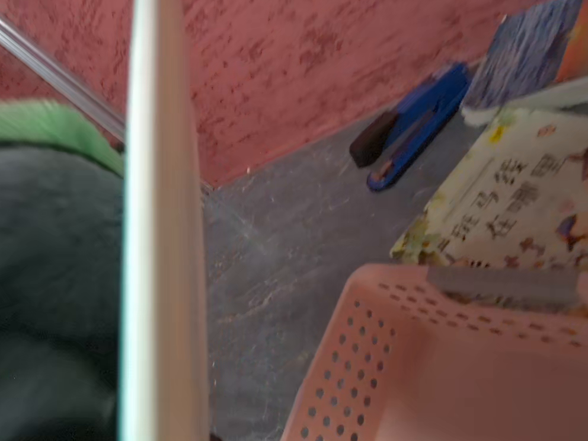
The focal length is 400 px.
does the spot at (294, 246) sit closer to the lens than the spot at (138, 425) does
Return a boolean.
false
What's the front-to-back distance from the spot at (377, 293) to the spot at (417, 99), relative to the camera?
approximately 143 mm
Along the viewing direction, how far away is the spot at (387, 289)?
approximately 349 mm
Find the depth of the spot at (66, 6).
approximately 616 mm
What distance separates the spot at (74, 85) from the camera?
approximately 741 mm
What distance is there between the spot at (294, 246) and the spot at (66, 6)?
approximately 540 mm
